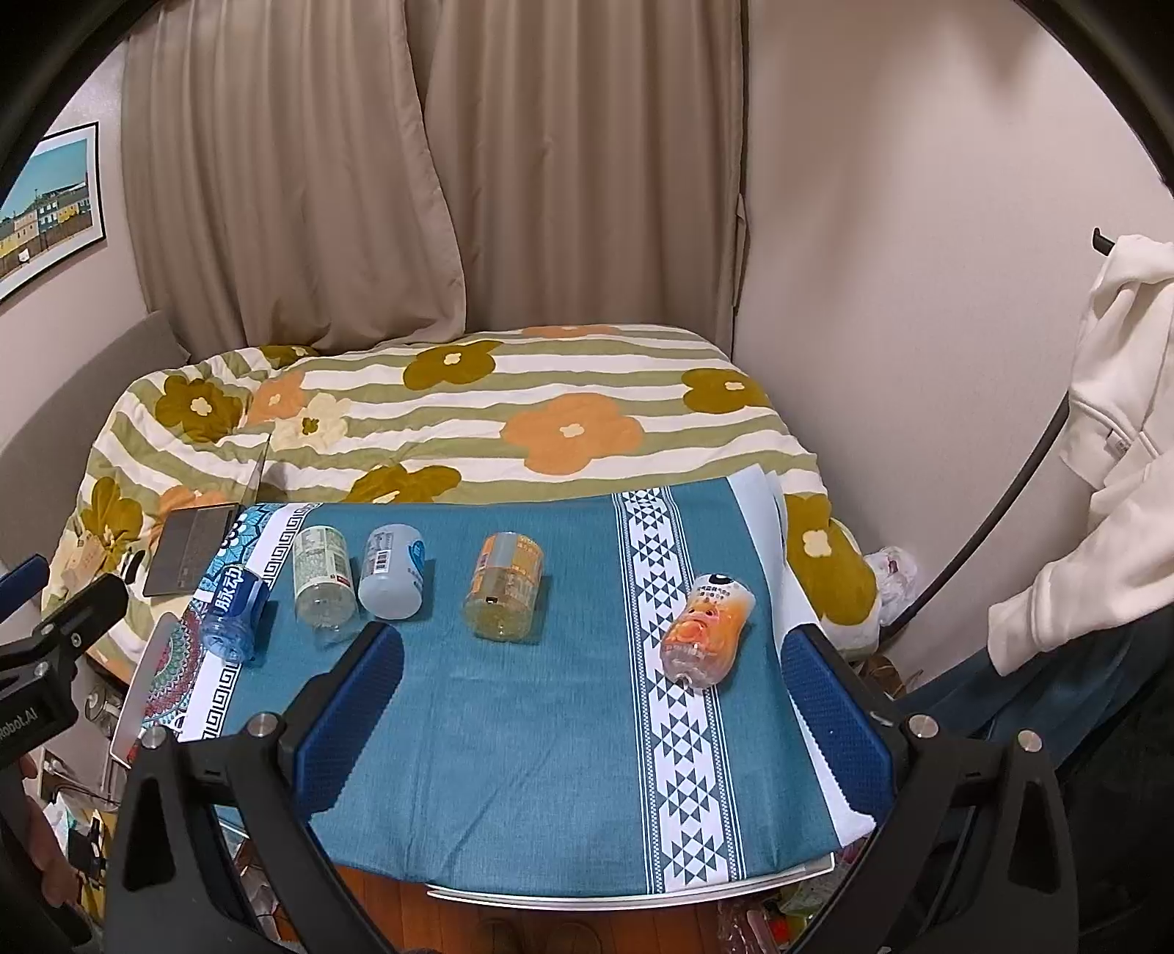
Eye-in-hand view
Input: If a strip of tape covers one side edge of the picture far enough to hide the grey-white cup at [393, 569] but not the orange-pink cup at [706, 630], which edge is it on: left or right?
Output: Left
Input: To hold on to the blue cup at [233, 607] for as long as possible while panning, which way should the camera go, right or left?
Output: Left
